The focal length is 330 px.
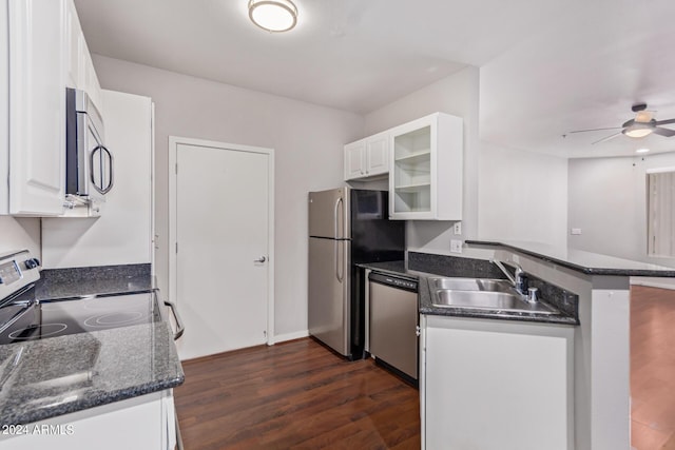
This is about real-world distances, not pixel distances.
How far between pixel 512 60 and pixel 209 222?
9.87 ft

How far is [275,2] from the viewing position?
187 centimetres

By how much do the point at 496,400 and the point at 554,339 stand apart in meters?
0.39

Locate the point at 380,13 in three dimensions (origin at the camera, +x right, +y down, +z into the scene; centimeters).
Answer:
(27, -136, 208)

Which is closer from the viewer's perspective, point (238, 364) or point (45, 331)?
point (45, 331)

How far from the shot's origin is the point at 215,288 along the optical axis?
10.2 ft

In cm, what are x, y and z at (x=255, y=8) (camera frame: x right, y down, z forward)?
(-48, -127, 192)

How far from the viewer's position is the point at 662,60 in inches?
106

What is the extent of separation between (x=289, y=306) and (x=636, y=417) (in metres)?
2.85

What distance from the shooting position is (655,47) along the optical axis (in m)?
2.50

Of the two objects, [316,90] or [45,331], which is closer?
[45,331]

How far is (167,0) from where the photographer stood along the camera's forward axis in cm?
197

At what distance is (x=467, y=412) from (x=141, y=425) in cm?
138

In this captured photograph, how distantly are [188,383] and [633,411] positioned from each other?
319 centimetres

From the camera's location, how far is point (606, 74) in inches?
116

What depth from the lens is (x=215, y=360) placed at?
300 centimetres

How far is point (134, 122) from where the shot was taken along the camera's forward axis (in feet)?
6.94

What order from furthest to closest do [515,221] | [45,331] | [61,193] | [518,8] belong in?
[515,221]
[518,8]
[45,331]
[61,193]

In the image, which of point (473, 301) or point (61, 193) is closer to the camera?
point (61, 193)

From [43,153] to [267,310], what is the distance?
2.73 meters

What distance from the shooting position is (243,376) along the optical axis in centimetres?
270

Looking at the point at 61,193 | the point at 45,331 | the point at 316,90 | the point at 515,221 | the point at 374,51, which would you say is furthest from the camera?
the point at 515,221

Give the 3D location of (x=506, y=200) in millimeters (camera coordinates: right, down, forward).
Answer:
(3030, -434, 5832)
